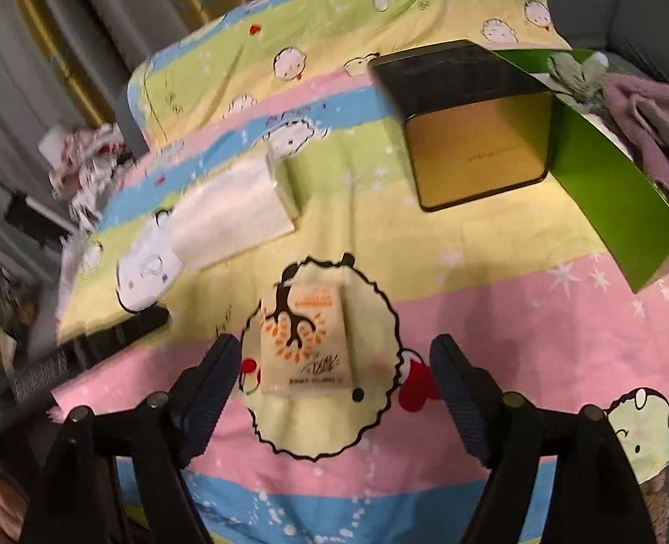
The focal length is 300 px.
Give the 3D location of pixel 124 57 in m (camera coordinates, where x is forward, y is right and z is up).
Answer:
(0.687, -0.773, 0.767)

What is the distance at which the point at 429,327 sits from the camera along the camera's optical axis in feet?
0.60

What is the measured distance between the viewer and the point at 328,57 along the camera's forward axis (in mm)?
475

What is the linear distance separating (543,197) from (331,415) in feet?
0.75

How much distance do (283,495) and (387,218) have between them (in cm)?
21.8

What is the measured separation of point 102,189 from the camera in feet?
1.88

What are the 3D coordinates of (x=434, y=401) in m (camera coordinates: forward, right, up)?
(0.156, 0.057, -0.074)

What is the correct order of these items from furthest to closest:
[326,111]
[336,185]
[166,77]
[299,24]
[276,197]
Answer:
[166,77], [299,24], [326,111], [336,185], [276,197]

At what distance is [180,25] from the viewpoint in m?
0.68

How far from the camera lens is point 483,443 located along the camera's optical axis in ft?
0.21

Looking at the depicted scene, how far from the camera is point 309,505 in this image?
0.450 ft

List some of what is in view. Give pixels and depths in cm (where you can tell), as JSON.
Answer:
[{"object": "green box", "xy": [604, 169]}, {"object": "larger white tissue pack", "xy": [234, 208], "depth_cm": 25.1}, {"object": "small tissue pack", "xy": [305, 339], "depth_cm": 17.4}, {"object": "striped cartoon blanket", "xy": [485, 322], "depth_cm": 17.0}]

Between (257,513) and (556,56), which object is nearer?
(257,513)

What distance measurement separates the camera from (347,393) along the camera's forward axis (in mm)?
174

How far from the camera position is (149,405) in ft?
0.22

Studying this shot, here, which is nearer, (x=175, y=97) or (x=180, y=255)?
(x=180, y=255)

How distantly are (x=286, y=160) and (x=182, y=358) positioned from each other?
0.25 metres

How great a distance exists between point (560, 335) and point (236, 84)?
0.65m
